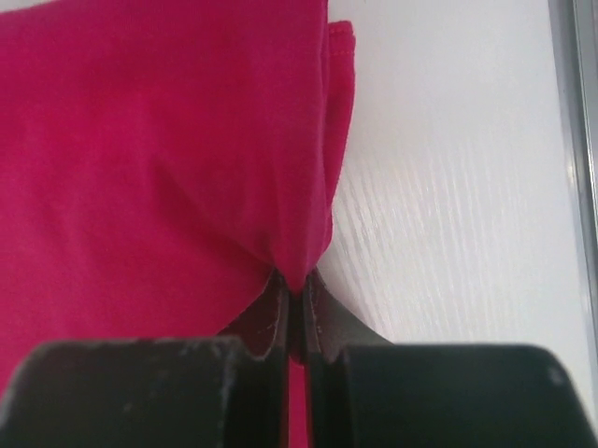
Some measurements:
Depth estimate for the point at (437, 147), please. around 205 mm
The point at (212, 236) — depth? around 156 mm
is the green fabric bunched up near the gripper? It's bunched there, but it's pinkish red, not green.
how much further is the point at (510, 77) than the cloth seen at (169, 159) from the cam around 45 mm
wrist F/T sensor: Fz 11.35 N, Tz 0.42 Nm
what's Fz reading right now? 11.35 N
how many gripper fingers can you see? Two.
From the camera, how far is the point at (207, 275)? around 158 mm
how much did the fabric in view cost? The photo gives no way to tell what the fabric cost.
